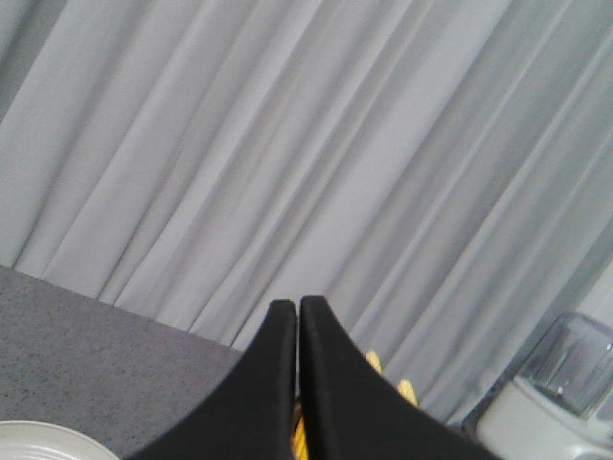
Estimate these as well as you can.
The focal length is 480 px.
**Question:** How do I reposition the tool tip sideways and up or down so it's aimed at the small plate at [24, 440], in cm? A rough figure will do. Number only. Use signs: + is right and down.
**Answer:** (-24, 28)

